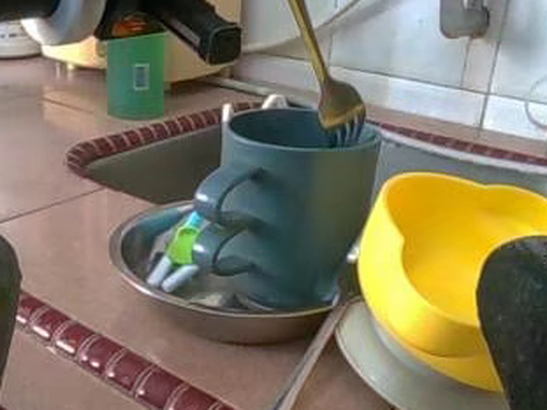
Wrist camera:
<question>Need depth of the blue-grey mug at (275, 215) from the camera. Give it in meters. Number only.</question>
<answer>0.34</answer>
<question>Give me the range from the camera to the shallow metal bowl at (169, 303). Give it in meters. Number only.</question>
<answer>0.33</answer>
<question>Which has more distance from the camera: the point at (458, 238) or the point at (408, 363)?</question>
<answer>point at (458, 238)</answer>
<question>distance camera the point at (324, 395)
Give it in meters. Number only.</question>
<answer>0.32</answer>
